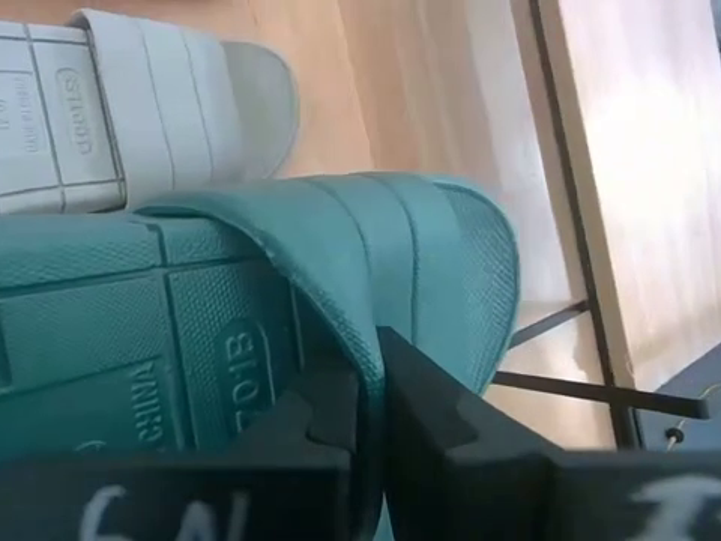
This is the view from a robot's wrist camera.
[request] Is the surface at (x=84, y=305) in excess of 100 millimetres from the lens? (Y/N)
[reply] N
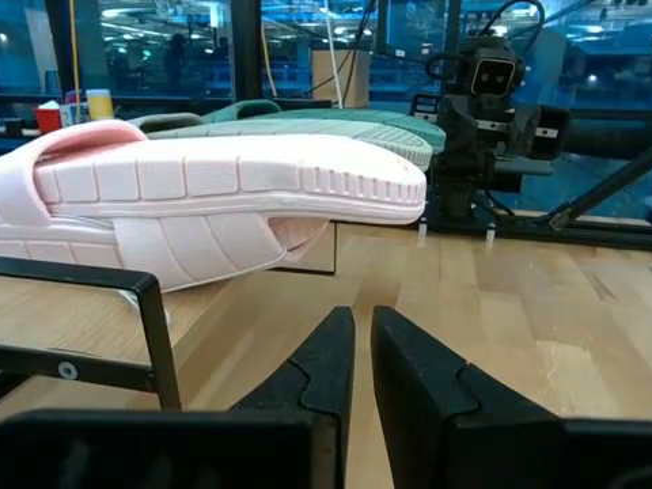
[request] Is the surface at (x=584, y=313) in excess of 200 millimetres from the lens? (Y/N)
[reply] Y
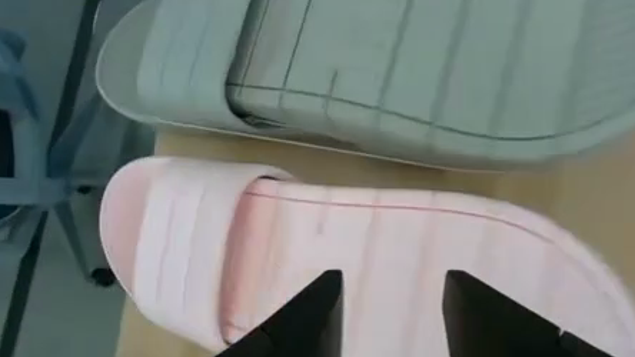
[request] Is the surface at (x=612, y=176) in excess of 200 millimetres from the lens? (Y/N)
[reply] Y
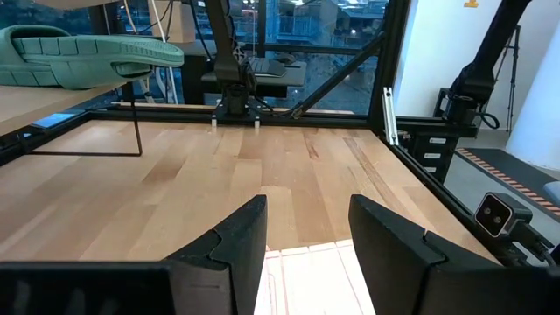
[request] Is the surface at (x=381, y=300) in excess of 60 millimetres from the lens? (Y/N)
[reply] Y
